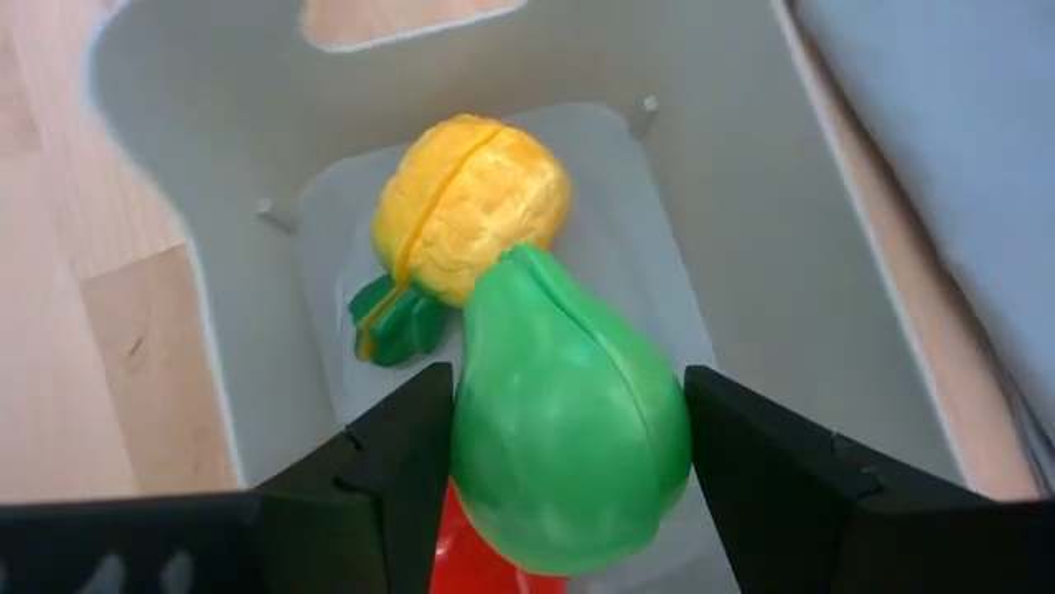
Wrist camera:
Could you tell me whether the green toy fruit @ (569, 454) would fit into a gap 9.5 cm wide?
yes
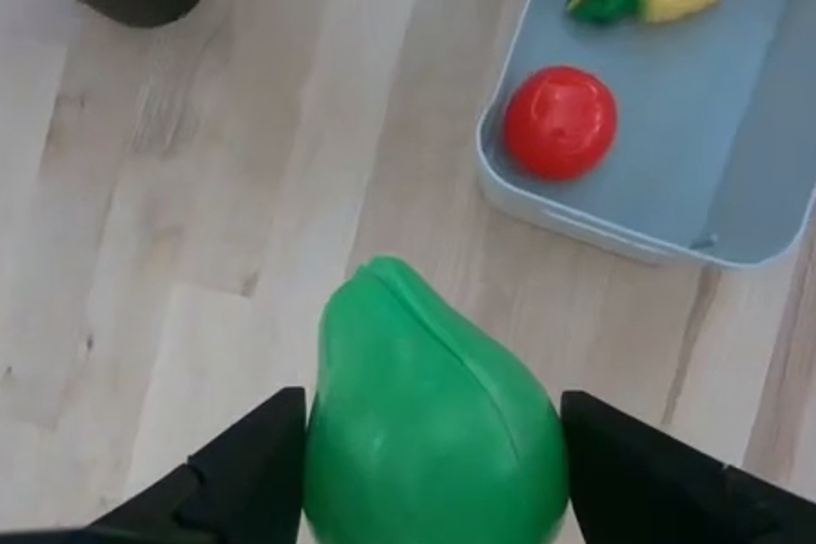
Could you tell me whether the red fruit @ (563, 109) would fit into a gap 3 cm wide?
no
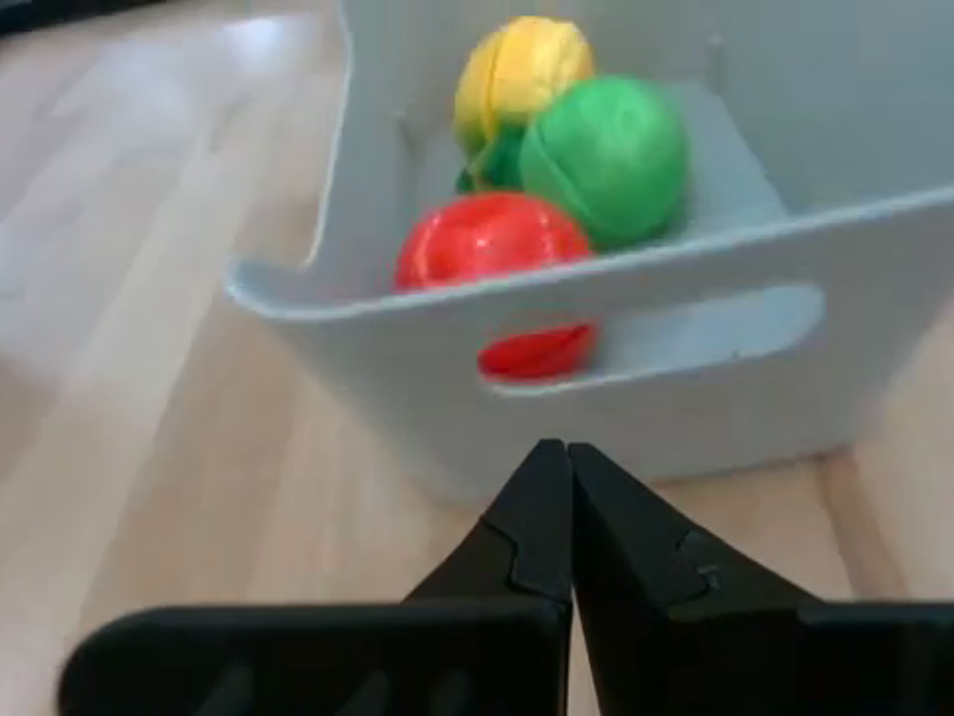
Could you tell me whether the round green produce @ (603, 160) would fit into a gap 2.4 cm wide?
no
